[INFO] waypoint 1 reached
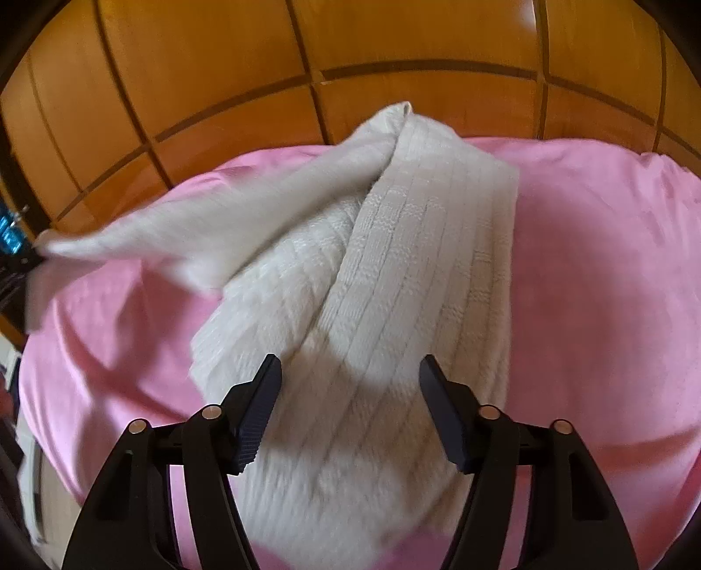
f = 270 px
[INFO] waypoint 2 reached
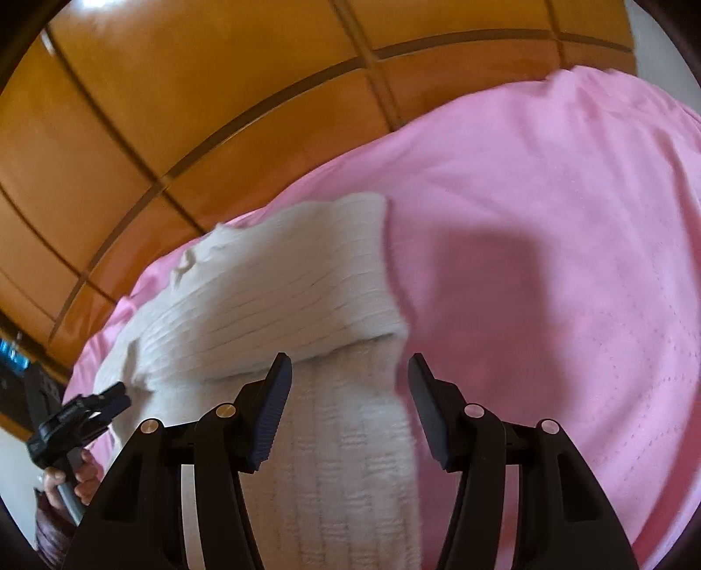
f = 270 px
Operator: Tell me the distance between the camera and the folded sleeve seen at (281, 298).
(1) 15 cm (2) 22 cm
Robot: 2
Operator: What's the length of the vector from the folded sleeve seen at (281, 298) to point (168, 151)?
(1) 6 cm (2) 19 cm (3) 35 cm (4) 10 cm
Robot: 3
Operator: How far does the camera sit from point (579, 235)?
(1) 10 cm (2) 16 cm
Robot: 2
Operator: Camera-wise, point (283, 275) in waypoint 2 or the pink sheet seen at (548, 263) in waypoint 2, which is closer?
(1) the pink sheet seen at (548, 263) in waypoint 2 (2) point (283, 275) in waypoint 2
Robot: 1
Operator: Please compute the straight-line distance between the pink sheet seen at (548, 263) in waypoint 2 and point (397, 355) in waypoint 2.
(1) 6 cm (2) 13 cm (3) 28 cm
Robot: 2
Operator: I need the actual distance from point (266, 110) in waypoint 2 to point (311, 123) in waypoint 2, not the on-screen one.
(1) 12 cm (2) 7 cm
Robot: 2
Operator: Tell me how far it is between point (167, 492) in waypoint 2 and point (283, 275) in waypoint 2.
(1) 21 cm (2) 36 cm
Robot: 1
